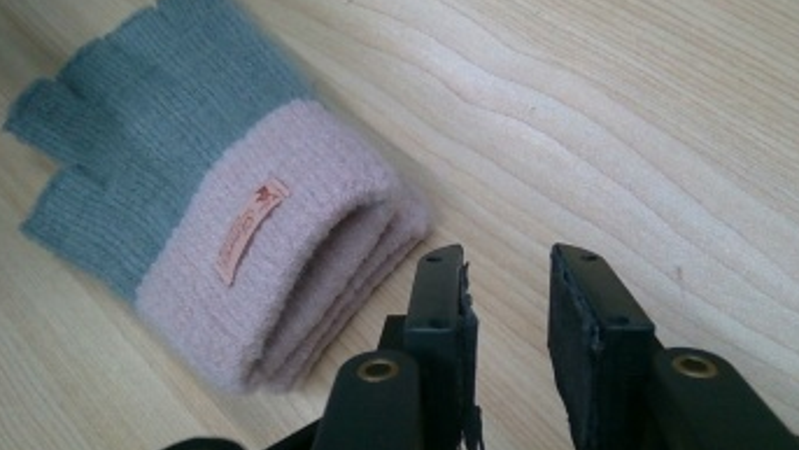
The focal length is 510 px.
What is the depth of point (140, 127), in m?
0.18
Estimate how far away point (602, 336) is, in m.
0.07
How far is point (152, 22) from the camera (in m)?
0.20
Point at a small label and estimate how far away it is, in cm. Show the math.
Pixel: (271, 192)
Opposite edges: (219, 273), (277, 181)
Apparent size = √((277 - 219)² + (273 - 181)²) = 109 px
Actual size ≈ 3.1 cm
Distance from the camera = focal length × actual size / apparent size = 510 × 3.1 / 109 = 14.5 cm
